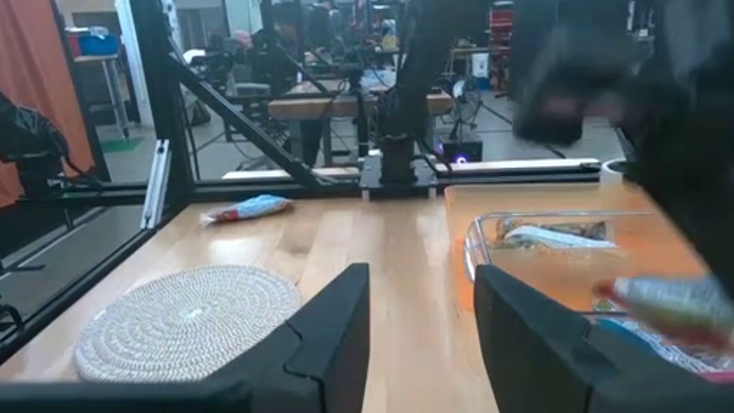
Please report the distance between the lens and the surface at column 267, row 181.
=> Maybe 779 millimeters.
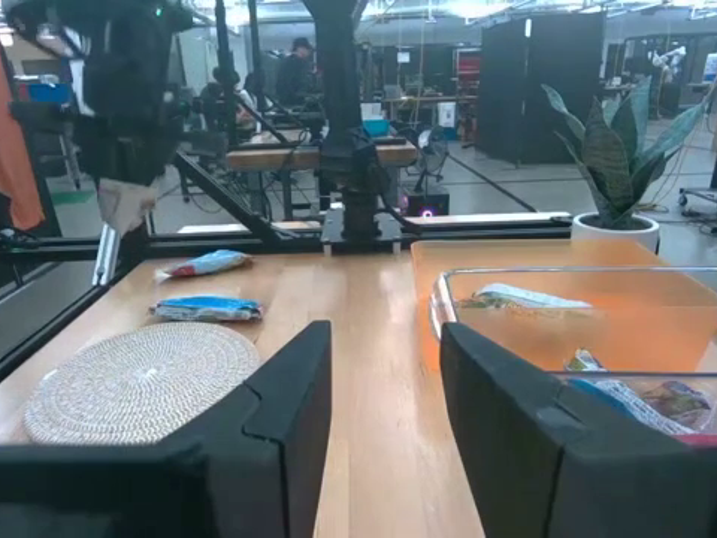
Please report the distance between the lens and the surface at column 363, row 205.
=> Maybe 733 millimeters.
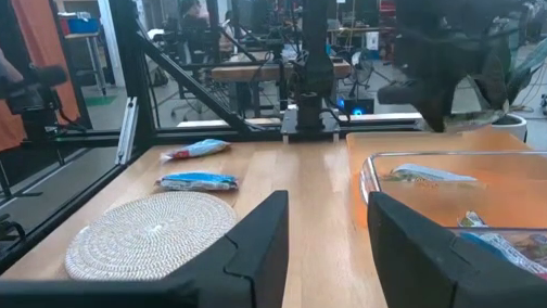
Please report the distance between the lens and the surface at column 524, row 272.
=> Maybe 59 millimeters.
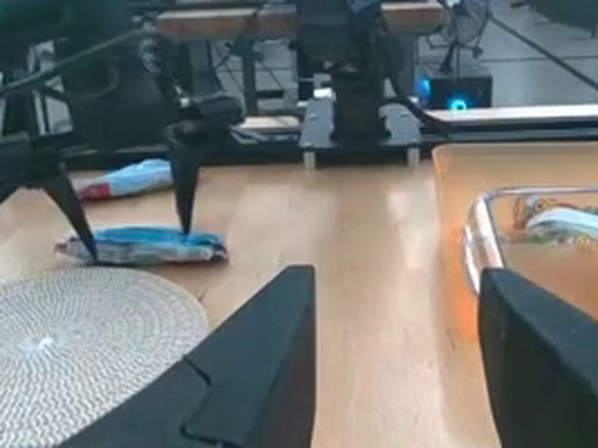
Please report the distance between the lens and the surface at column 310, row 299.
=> Maybe 95 millimeters.
